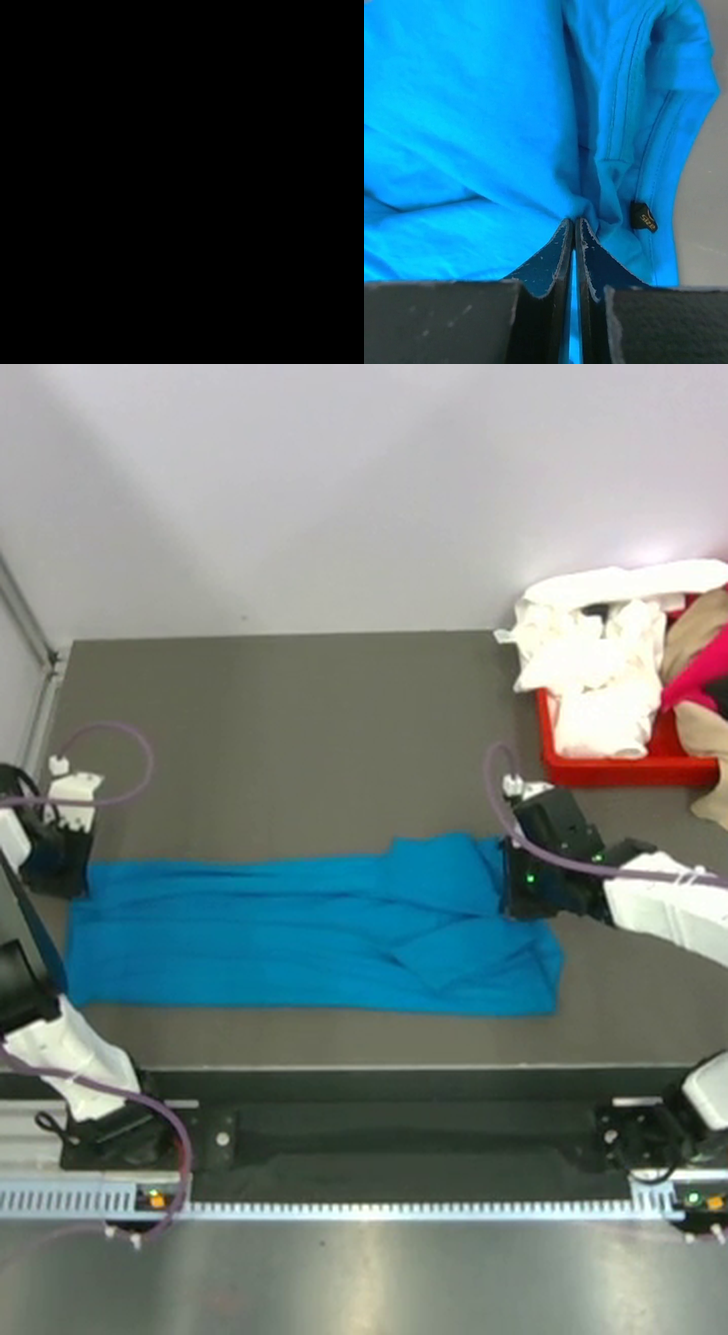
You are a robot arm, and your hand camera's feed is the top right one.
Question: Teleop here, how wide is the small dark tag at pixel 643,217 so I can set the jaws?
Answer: 1.3 centimeters.

